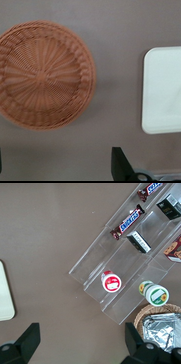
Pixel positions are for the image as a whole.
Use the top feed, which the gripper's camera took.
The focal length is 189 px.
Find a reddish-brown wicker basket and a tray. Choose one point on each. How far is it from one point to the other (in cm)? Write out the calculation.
Reddish-brown wicker basket: pixel (40, 74), depth ≈ 53.6 cm
Tray: pixel (165, 91), depth ≈ 57.4 cm
Offset in the image plane ≈ 38.0 cm
Depth offset = 57.4 - 53.6 = 3.8 cm
Straight-line distance = sqrt(offset in the image plane^2 + depth offset^2) = sqrt(38.0^2 + 3.8^2) = 38.2 cm
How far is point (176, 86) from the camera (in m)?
0.57
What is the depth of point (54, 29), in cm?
46.8
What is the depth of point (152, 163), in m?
0.63
